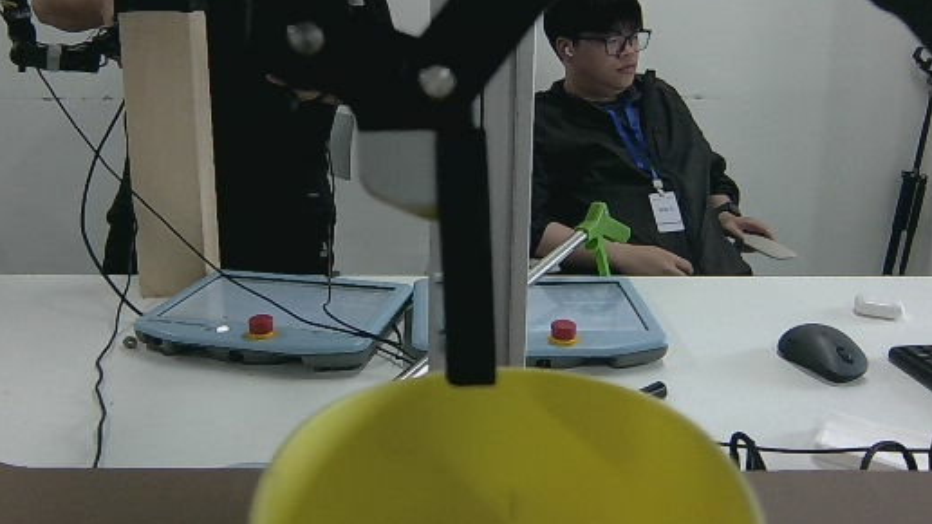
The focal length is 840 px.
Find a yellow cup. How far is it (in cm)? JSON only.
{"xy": [553, 486], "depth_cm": 21.9}
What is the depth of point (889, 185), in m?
2.524
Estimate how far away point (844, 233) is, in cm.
255.6
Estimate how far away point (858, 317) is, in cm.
112.7
